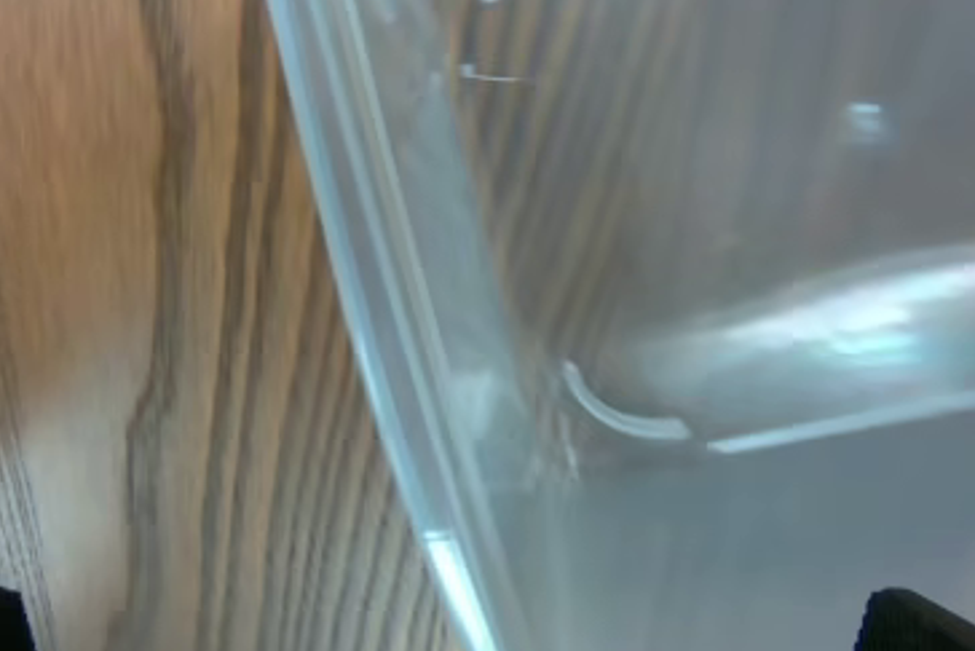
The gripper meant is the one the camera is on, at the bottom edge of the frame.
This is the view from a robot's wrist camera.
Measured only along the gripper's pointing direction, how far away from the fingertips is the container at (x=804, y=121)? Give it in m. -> 0.123 m.
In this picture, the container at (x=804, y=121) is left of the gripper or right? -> Right.
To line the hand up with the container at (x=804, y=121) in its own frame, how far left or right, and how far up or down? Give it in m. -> 0.079 m to the right and 0.028 m up.
